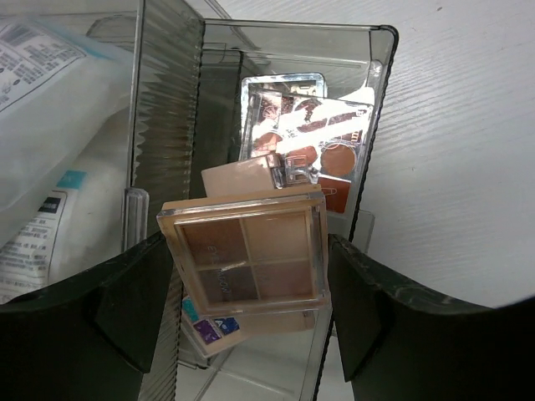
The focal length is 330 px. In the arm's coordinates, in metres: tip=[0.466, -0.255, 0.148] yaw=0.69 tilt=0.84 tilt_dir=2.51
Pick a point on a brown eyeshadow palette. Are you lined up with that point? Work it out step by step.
Brown eyeshadow palette: at (251, 280)
Where the gripper would land if lowered straight down: (249, 240)
Error right in the image ≈ 0.002 m
Error up in the image ≈ -0.017 m
Image right, in the arm's axes = (cos(yaw), sin(yaw)) = (cos(0.69), sin(0.69)) = (0.771, 0.637)
Image up, in the arm's axes = (-sin(yaw), cos(yaw)) = (-0.637, 0.771)
Move = error right × image right + error up × image up = 0.002 × (0.771, 0.637) + (-0.017) × (-0.637, 0.771) = (0.012, -0.012) m
Target = tip + move = (0.466, -0.255) + (0.012, -0.012) = (0.478, -0.267) m
Length of the move = √(0.012² + (-0.012)²) = 0.017 m
Lined up (within 0.02 m)? 0.017 < 0.02, so yes
